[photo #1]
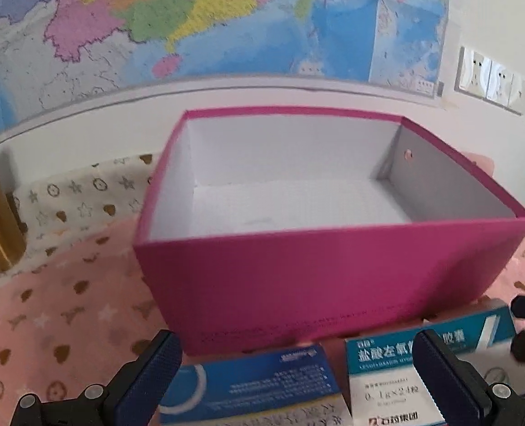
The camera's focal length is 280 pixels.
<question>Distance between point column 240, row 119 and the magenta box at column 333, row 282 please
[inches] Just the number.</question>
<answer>9.5</answer>
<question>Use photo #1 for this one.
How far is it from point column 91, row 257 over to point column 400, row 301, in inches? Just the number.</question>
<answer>12.1</answer>
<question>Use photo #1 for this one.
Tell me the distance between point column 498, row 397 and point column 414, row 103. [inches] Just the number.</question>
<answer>17.7</answer>
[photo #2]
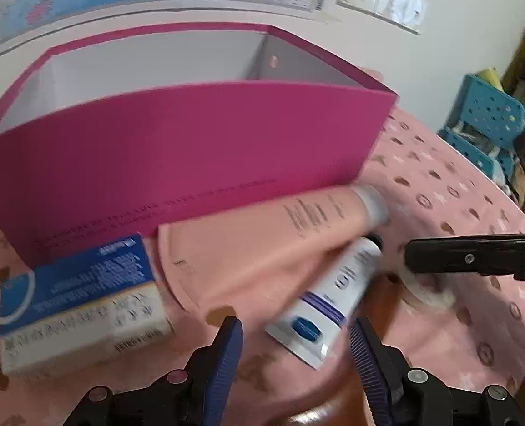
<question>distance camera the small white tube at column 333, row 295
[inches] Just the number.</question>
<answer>6.2</answer>
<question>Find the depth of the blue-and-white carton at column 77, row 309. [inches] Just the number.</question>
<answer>4.6</answer>
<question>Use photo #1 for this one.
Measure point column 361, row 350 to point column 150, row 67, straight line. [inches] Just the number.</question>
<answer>14.8</answer>
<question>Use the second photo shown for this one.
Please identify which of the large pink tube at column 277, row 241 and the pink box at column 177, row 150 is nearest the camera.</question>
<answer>pink box</answer>
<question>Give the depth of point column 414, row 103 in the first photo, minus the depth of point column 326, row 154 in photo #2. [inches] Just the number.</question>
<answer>6.9</answer>
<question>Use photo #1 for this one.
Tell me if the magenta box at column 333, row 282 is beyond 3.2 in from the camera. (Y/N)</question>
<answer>Y</answer>
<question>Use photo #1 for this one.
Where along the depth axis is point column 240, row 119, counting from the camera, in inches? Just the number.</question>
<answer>12.8</answer>
